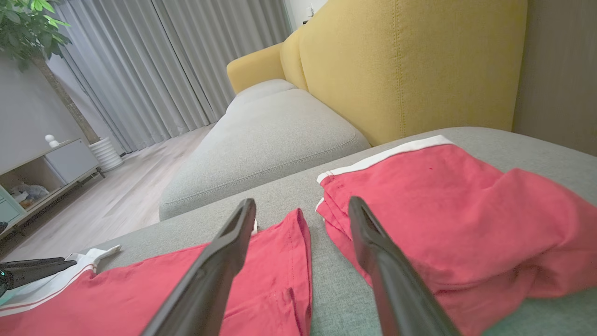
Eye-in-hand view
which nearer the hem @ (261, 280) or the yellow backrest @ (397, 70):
The hem.
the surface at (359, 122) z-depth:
66.7 cm.
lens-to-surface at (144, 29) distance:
285.2 cm.
